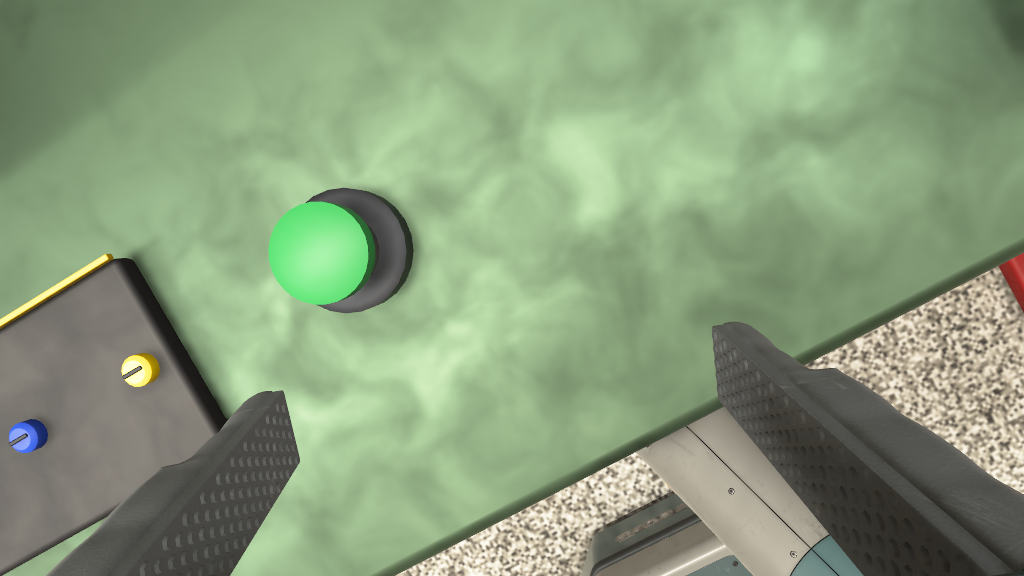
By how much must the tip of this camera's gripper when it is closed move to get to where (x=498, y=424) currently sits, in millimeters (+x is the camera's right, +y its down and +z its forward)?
(-6, 54, 223)

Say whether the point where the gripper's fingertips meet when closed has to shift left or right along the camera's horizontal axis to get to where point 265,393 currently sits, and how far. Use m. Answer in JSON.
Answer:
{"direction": "left", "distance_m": 0.070}

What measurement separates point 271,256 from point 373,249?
0.180 feet

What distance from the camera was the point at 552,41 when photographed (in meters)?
0.406

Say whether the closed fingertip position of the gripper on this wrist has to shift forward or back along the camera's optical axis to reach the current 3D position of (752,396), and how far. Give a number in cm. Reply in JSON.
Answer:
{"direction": "back", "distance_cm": 3.5}

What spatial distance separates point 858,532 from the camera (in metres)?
0.123

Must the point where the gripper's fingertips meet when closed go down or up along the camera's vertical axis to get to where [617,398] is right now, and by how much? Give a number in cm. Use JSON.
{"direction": "down", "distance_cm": 3.6}

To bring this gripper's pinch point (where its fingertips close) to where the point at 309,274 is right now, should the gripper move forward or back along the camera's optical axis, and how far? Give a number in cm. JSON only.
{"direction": "forward", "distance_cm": 15.8}

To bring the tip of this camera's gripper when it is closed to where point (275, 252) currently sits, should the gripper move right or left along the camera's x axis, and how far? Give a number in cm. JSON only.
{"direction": "left", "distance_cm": 12.5}

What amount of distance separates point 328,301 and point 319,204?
53 millimetres

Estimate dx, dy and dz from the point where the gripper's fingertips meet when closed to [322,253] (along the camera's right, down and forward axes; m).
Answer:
(-0.098, -0.051, 0.155)

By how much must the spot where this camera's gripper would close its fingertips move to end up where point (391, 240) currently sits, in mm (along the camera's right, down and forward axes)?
(-69, -61, 199)

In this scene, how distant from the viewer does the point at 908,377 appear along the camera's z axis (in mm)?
1234

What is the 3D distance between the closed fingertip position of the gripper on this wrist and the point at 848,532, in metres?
0.103

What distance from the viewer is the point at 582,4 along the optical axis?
1.321 ft

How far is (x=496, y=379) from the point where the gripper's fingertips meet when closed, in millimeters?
223

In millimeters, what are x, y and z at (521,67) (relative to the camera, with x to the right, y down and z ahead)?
(6, -133, 409)

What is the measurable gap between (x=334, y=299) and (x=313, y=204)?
0.052 metres

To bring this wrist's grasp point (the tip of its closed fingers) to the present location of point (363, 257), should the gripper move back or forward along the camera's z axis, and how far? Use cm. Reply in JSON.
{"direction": "forward", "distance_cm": 15.9}

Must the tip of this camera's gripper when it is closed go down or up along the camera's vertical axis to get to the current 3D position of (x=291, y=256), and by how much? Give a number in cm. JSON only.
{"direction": "up", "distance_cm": 4.9}
